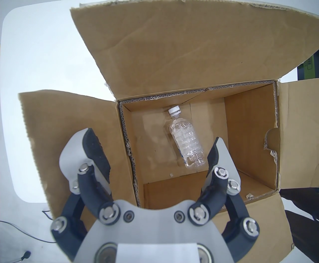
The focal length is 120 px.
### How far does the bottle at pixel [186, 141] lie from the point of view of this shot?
32.8 centimeters.

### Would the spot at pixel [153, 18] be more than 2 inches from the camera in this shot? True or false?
true

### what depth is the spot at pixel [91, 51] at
Close to 9.8 centimeters.

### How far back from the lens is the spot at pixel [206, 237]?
It's roughly 5.1 centimeters from the lens.

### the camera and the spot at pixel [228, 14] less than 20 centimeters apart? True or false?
true

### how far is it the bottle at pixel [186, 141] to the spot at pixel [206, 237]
About 28.5 centimeters, straight-line.

